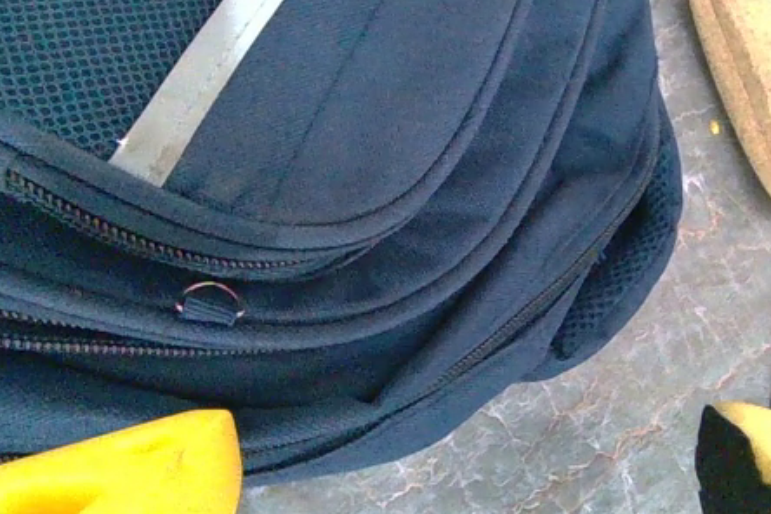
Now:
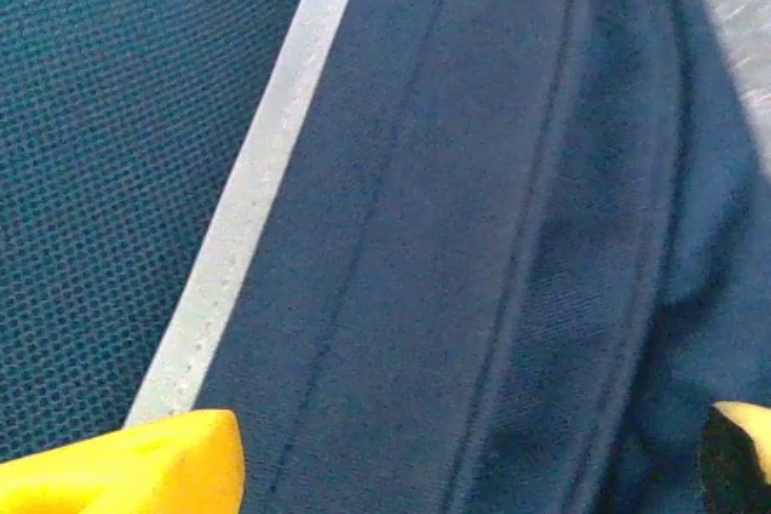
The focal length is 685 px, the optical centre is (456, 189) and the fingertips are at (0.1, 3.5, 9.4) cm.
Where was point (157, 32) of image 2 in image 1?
out of view
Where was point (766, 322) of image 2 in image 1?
[644, 92]
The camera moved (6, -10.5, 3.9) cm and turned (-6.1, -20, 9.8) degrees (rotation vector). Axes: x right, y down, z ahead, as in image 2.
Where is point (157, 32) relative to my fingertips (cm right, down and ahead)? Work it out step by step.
Match in image 1: out of view, so can't triangulate
Estimated depth: about 14.8 cm
Right of the camera = (x - centre x) * depth / focal length = (157 - 456) * 14.8 / 685 = -6.5 cm
Down from the camera = (y - centre y) * depth / focal length = (32 - 189) * 14.8 / 685 = -3.4 cm
Offset = (right, down, depth) - fingertips = (-6.5, -3.4, 14.8) - (0.1, 3.5, 9.4) = (-6.6, -6.9, 5.4) cm
Between the fingers? no
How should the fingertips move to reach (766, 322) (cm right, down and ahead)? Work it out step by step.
Match in image 1: (644, 92)
Lens distortion: small
With the camera's turn undone = (644, 92) rotated by (6.1, 20, -9.8) degrees = (918, -69)
Disparity in y = -69 - 322 = -391 px
Pixels from centre = -69 - 189 = -258 px
Depth = (focal length * move down - pixels from centre * move ahead) / disparity = (685 * (-10.5) - (-258) * 3.9) / (-391) = (-7192.5 - (-1006.2)) / (-391) = -6186.3 / (-391) = 15.8 cm
Right of the camera = (x - centre x) * depth / focal length = (766 - 456) * 15.8 / 685 = 7.2 cm
Down from the camera = (y - centre y) * depth / focal length = (322 - 189) * 15.8 / 685 = 3.1 cm
Offset = (right, down, depth) - fingertips = (7.2, 3.1, 15.8) - (0.1, 3.5, 9.4) = (7.1, -0.4, 6.4) cm
Between the fingers? no
